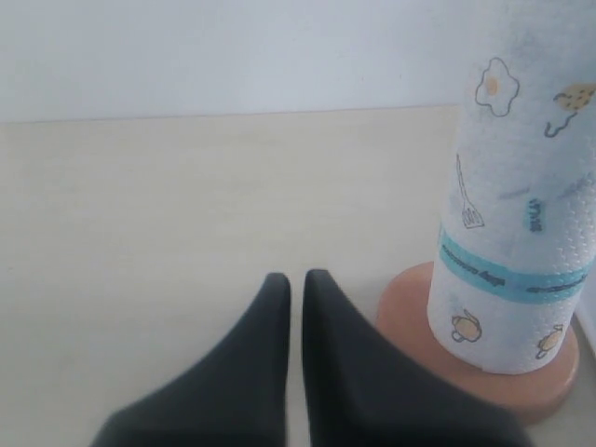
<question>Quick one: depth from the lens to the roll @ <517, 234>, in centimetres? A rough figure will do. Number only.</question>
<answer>21</answer>
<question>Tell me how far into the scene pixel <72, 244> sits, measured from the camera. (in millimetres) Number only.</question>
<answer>423</answer>
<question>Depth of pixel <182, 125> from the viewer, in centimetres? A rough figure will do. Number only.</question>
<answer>63</answer>
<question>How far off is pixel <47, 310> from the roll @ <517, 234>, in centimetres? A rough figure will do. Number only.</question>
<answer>34</answer>
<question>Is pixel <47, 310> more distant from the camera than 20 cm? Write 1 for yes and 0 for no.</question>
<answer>1</answer>
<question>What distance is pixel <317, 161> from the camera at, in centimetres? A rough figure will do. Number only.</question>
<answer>53</answer>
